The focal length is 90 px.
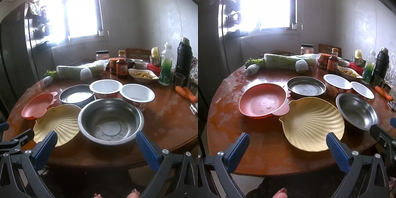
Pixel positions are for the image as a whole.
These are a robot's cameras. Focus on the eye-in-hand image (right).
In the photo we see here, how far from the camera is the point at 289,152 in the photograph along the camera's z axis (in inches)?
6.26

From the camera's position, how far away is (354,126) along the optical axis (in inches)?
6.72

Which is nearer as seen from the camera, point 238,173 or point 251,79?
point 238,173

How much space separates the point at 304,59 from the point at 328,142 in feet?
1.477

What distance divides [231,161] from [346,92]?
31.3 centimetres

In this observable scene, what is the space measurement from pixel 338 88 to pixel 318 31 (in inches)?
57.17

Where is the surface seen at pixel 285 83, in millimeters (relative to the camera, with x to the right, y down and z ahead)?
(-46, -64, 371)

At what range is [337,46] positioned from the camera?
1.331 metres

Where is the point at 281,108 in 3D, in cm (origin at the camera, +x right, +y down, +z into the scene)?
(-3.4, 2.2, 20.5)

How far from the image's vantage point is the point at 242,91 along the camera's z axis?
31.2 cm

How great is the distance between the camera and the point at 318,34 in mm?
1255

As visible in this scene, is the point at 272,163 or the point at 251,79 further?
the point at 251,79

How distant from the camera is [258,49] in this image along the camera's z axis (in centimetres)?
119.7

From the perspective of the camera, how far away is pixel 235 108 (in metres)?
0.239

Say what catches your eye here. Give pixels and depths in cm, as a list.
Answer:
- table [262,149]: 15.7 cm

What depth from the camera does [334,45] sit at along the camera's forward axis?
1.388 meters

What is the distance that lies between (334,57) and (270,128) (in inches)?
19.14
